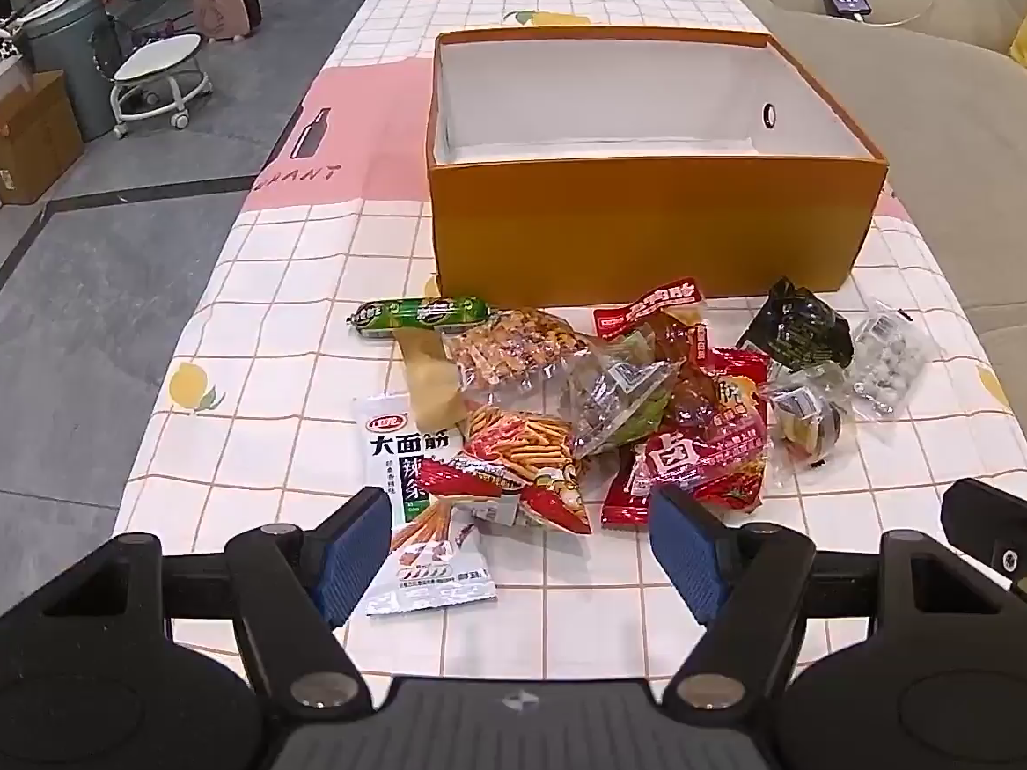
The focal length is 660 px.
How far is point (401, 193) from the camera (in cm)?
52.7
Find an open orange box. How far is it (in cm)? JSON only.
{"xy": [649, 221], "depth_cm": 39.0}
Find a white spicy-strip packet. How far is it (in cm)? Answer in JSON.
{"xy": [421, 521], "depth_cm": 32.5}
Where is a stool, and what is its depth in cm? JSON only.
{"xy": [157, 59], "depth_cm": 138.8}
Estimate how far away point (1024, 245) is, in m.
0.506
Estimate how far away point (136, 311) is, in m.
1.020
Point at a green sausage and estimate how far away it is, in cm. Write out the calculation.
Position in the image: (423, 311)
Endpoints: (347, 320), (490, 308)
Size in pixels = √((490 − 347)² + (320 − 308)²) = 144 px
Real size ≈ 9.3 cm
Distance = focal length × real size / size in pixels = 660 × 9.3 / 144 = 42.6 cm
